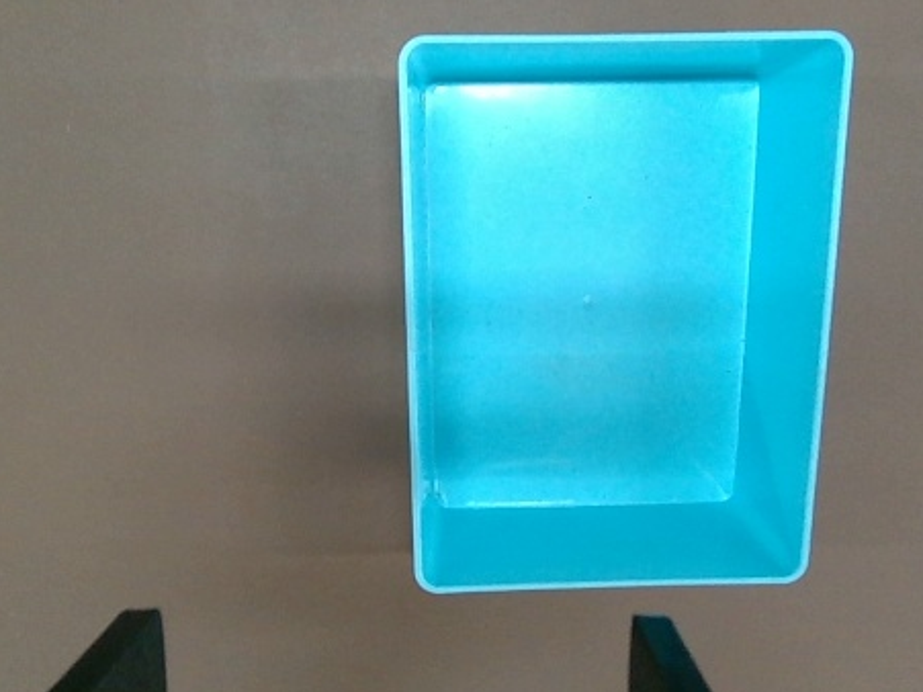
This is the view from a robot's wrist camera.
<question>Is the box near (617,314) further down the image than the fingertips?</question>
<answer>No.</answer>
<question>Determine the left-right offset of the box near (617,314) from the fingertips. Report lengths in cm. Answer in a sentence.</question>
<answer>Lining my fingers up with the box near (617,314) takes a sideways move of 12 centimeters right.</answer>
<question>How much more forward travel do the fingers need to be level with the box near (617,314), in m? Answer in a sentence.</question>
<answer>In the gripper's forward direction, the gap from the tips to the box near (617,314) measures 0.39 meters.</answer>
